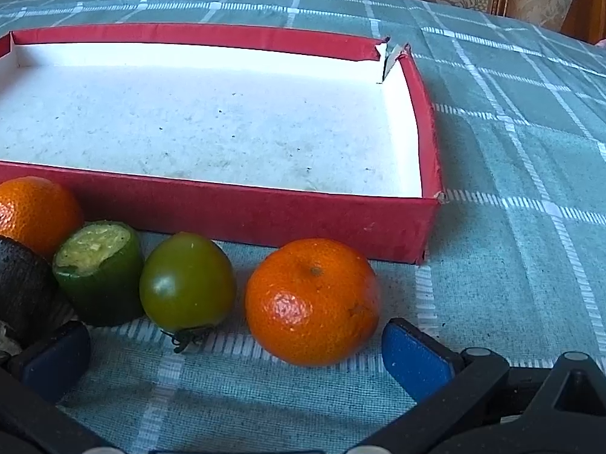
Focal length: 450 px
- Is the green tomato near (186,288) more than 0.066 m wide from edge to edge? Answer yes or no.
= no
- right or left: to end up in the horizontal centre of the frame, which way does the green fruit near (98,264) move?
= right
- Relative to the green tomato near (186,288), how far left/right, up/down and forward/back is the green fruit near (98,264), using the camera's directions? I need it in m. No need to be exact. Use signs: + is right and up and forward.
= [-0.03, +0.01, +0.00]
